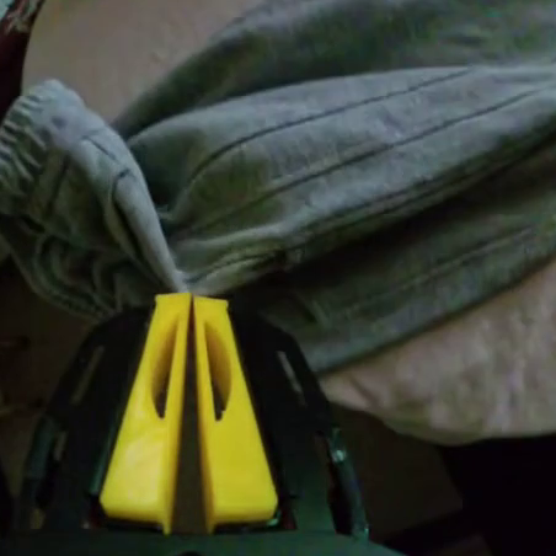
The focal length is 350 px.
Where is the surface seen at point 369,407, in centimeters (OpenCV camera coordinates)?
(5.6, 7.3, 19.3)

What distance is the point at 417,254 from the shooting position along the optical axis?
7.65 inches

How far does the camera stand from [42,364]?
1.093m

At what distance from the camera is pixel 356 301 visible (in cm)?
19.7

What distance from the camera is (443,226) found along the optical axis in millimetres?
193

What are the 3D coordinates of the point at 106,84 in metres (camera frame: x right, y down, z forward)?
(-0.156, -0.194, 0.280)

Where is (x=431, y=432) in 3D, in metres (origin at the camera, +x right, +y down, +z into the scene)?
(0.096, 0.089, 0.189)

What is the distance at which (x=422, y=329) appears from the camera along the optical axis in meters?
0.192

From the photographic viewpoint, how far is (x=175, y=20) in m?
0.275

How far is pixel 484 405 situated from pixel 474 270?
0.077 m

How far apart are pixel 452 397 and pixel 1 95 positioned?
85.1cm

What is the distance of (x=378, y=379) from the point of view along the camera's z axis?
0.638 feet

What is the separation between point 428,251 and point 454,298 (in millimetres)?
30

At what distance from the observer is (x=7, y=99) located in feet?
1.697

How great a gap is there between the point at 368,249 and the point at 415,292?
3.6cm

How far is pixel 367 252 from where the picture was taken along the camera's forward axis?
19.6 cm

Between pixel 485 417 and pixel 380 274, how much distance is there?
106 mm
